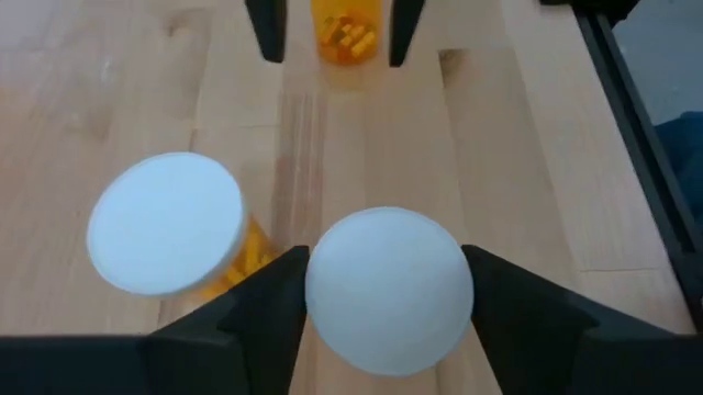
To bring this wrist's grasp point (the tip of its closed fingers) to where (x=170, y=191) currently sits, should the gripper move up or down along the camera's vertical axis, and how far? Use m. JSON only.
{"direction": "up", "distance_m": 0.022}

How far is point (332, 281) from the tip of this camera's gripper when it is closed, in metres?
0.023

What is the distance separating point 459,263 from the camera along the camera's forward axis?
9.2 centimetres

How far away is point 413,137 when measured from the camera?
0.185 meters

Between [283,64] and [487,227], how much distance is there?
0.145m

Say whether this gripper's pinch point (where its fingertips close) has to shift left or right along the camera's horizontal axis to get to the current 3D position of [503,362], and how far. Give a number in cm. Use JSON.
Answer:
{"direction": "right", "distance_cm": 2.5}

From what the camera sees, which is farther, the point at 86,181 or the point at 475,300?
the point at 86,181

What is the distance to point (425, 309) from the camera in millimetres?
88

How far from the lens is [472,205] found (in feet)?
0.555

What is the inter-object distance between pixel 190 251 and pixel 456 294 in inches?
2.80

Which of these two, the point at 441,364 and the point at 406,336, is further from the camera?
the point at 441,364

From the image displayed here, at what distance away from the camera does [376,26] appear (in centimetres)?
19.8

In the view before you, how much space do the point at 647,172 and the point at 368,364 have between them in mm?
175

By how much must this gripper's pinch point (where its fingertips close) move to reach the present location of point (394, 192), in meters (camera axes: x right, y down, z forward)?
(0.009, -0.023, 0.063)

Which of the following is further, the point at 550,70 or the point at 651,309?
the point at 550,70

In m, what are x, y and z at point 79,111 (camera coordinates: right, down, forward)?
(-0.155, -0.050, 0.198)

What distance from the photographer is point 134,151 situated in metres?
0.186

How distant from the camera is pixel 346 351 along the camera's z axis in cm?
8.6

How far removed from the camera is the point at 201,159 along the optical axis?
0.107 meters

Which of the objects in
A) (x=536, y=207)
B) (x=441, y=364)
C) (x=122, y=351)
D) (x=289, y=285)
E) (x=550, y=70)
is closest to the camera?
(x=122, y=351)

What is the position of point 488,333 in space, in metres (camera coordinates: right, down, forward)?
(0.034, 0.033, 0.089)

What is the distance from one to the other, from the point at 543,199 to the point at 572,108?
0.198 feet

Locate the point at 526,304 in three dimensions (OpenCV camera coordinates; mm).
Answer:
(35, 21, 72)

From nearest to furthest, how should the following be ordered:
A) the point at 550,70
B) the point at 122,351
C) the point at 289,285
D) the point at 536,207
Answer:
the point at 122,351
the point at 289,285
the point at 536,207
the point at 550,70

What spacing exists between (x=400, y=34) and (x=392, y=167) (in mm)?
91

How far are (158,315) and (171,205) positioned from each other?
78 millimetres

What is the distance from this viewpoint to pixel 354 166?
180mm
